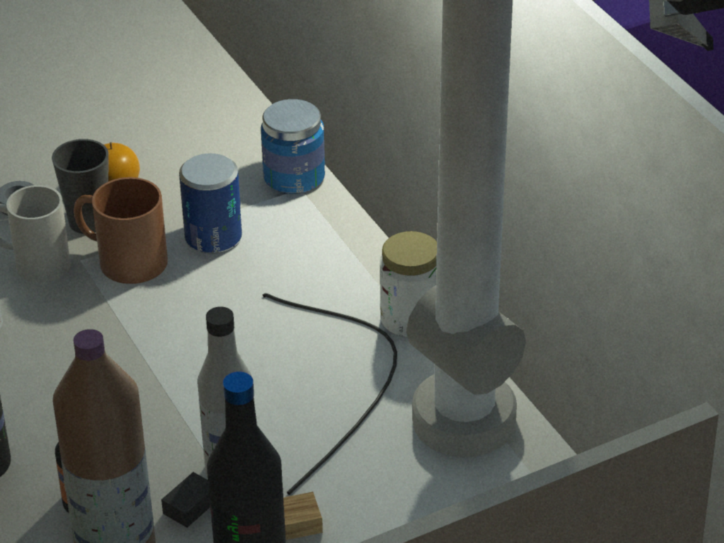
the jar near (405,276) z distance from camera (feet) = 8.3
range pixel (389,227) to the jar near (405,276) (feet) = 2.8
depth to pixel (82,180) (feet) = 8.8
distance from camera to pixel (498,456) (feet) = 8.0
measured depth of the mug near (127,229) (feet) = 8.6
foreground pick, pixel (389,227) vs pixel (159,222) = pixel (159,222)
